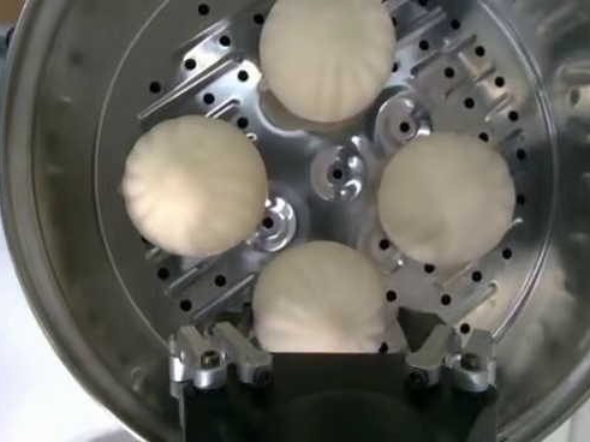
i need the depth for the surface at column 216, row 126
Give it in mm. 201 mm
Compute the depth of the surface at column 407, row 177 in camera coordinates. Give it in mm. 208 mm
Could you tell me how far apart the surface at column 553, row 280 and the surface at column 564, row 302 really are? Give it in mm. 24 mm
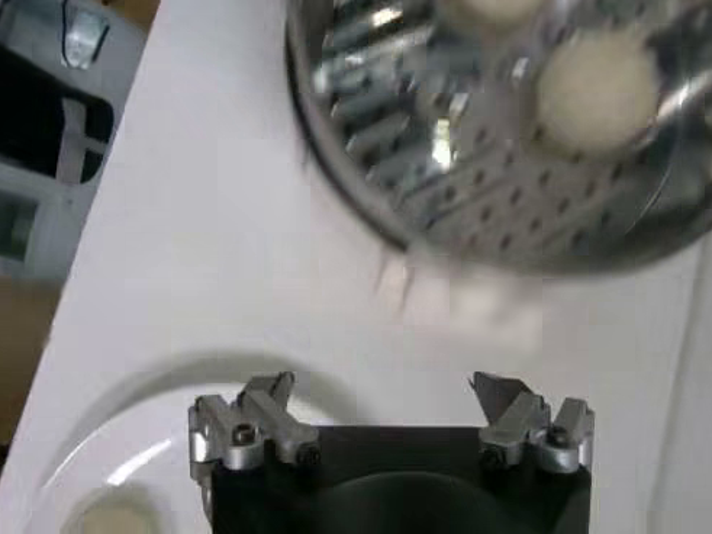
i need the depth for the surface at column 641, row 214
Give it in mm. 330 mm
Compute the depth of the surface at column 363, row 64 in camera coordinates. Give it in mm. 311 mm
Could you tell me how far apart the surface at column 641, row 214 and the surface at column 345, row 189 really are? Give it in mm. 211 mm
